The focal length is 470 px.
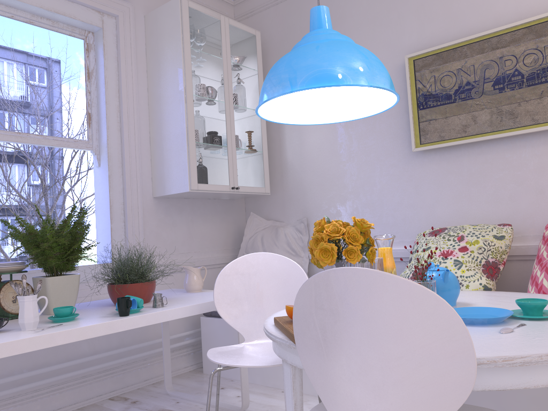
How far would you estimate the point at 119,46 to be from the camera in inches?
127

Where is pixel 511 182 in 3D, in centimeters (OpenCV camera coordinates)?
(136, -13, 273)

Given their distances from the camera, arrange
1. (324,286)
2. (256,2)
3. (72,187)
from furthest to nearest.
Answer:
(72,187), (256,2), (324,286)

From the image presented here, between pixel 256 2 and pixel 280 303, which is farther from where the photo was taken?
pixel 256 2

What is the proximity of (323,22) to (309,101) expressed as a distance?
37 cm

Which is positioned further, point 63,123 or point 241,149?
point 241,149

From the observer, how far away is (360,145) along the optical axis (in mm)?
3346

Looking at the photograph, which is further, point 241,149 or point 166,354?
point 241,149

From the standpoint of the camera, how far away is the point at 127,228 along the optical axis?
3.15 metres

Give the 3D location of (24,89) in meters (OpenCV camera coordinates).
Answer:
(-1.50, -0.70, 2.85)

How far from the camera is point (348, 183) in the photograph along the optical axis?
341 centimetres

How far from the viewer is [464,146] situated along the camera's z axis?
289cm

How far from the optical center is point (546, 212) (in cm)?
261

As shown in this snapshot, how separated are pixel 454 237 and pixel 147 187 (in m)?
2.01

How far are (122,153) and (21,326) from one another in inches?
64.1

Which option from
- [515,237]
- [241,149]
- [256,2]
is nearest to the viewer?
[515,237]

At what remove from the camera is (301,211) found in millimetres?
3674

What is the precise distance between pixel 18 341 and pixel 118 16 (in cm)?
240

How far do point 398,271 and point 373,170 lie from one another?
2.32 ft

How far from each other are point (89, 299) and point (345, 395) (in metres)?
2.25

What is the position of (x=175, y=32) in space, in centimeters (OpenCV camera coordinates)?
(-66, -116, 318)

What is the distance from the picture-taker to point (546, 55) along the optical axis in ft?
8.41

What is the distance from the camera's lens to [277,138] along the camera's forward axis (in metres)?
3.83
